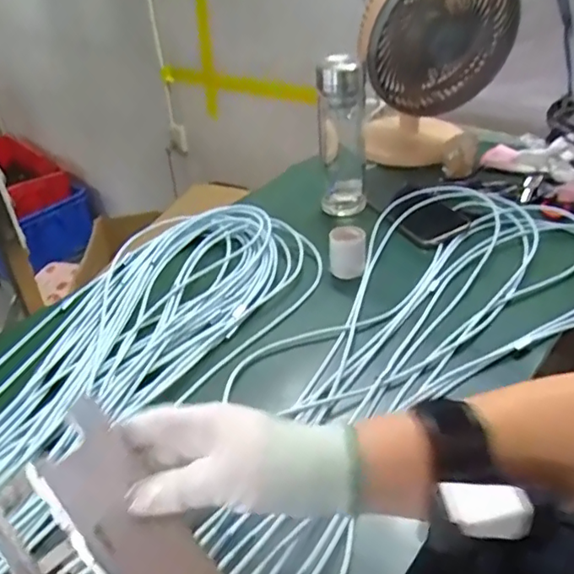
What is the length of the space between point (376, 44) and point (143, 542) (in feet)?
2.267

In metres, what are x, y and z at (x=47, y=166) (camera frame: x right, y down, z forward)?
(-0.993, -0.499, 2.429)

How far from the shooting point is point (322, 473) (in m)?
0.324

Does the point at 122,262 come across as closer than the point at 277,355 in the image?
No

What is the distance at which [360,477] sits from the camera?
31.0 cm

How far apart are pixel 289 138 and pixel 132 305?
0.998 metres

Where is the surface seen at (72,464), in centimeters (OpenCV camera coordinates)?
(-12.6, 10.4, 34.2)

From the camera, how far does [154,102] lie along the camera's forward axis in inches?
74.09

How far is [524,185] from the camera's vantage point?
2.848 feet

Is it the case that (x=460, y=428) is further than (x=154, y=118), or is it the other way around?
(x=154, y=118)

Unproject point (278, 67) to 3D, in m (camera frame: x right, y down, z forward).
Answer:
(-0.023, -0.569, 1.519)

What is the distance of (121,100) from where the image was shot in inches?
77.45

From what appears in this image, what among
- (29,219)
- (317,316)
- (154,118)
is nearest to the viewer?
(317,316)

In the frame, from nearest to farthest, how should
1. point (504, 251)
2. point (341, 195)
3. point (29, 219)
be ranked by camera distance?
point (504, 251) → point (341, 195) → point (29, 219)

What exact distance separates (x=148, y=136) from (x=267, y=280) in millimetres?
1434

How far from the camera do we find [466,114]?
4.618 ft

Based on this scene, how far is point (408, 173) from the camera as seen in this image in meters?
0.956

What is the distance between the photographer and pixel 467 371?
566mm

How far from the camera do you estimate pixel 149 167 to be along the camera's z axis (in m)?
2.039

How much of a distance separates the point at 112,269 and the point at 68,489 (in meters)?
0.435

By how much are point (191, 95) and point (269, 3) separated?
1.431 feet

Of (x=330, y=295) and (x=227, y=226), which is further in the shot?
(x=227, y=226)

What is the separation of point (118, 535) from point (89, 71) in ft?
6.365
